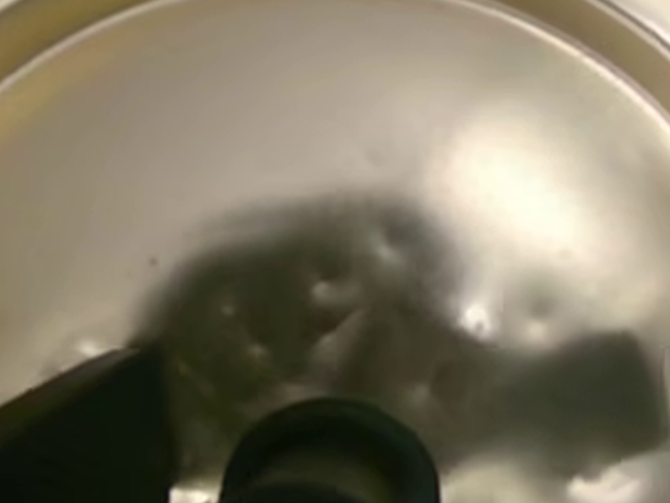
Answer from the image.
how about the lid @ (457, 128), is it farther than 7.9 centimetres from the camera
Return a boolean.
True
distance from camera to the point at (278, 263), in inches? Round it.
5 inches.
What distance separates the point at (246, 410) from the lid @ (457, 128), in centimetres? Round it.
5 centimetres.
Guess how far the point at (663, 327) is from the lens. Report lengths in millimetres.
126 millimetres.
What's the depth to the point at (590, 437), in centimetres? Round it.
13 centimetres.
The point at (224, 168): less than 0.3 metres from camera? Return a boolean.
True
